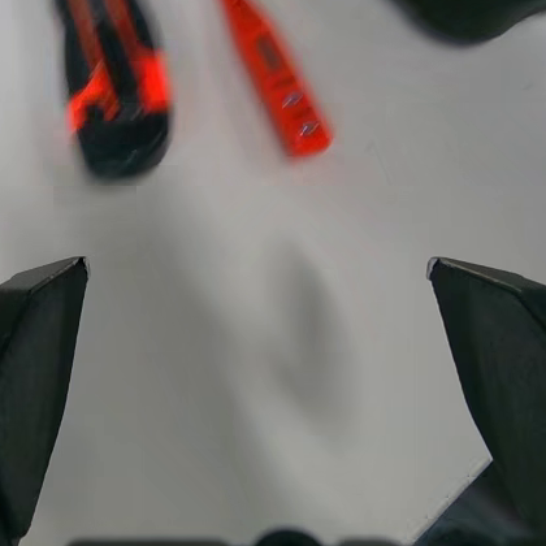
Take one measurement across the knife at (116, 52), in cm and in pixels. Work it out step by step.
True span: about 3.3 cm
Endpoints: (65, 60), (155, 46)
Span in the image = sqrt((155 - 65)^2 + (60 - 46)^2) = 91 px
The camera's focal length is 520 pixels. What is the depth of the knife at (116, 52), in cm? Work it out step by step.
Distance = focal length * true span / span in the image = 520 * 3.3 / 91 = 18.9 cm
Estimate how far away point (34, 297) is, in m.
0.08
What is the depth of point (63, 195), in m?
0.18
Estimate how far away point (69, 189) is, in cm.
17.9
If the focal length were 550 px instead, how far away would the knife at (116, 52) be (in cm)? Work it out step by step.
Distance = focal length * true span / span in the image = 550 * 3.3 / 91 = 19.9 cm
